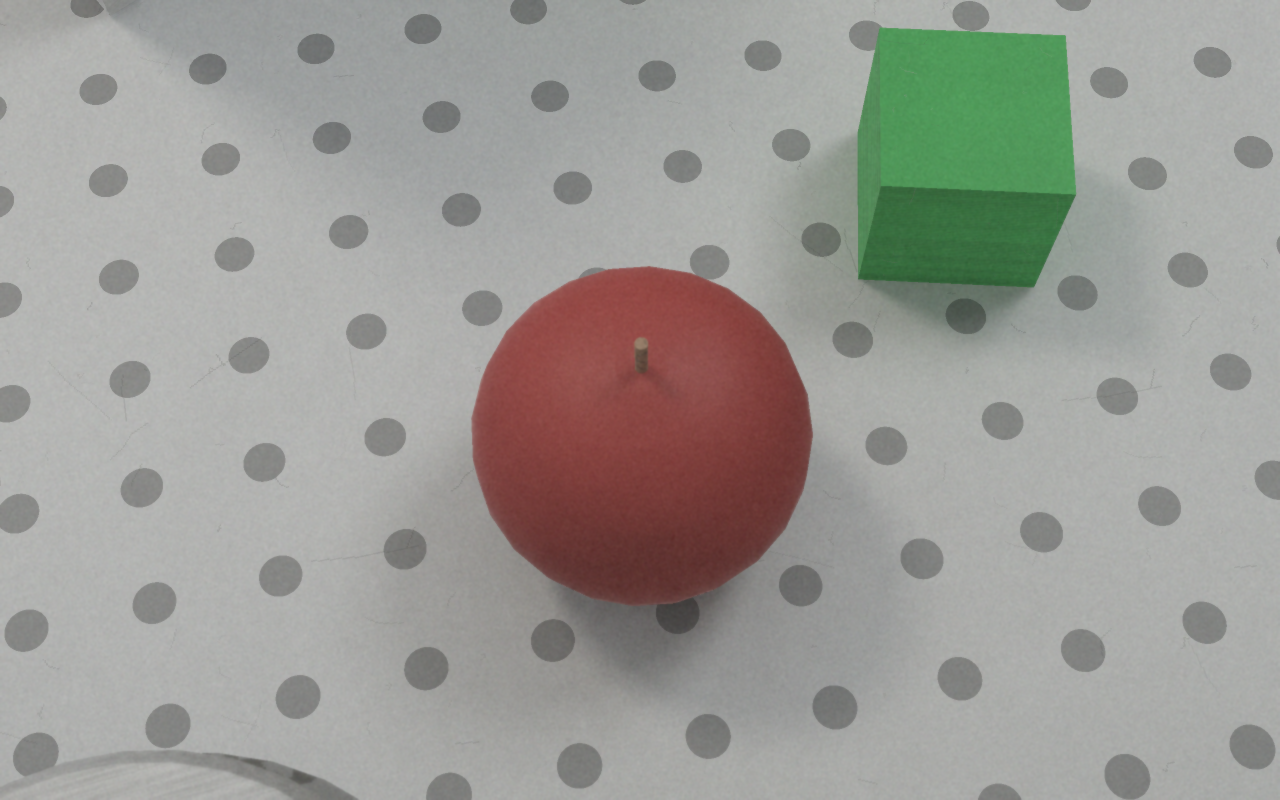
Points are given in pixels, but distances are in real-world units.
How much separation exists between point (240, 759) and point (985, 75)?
22.6cm

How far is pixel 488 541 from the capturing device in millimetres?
361

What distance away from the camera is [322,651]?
35.1cm

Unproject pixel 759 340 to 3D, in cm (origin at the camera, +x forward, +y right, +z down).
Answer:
(32.0, 2.3, -1.2)

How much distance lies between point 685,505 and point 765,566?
59mm

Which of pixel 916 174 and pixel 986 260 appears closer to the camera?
pixel 916 174

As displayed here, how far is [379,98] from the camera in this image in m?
0.410

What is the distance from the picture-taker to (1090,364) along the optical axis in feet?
1.243

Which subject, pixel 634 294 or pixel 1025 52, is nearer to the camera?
pixel 634 294

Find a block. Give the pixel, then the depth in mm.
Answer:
[964,157], 353 mm

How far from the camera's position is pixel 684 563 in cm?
31.3

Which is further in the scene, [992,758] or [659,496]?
[992,758]

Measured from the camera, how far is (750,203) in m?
0.397

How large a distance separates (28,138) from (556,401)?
18.0 centimetres

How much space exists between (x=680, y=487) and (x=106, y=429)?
0.147m

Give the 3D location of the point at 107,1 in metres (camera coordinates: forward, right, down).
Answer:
(0.416, -0.136, -0.101)

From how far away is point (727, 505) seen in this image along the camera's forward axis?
0.309 m

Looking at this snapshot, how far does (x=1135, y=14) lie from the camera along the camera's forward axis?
0.420 meters
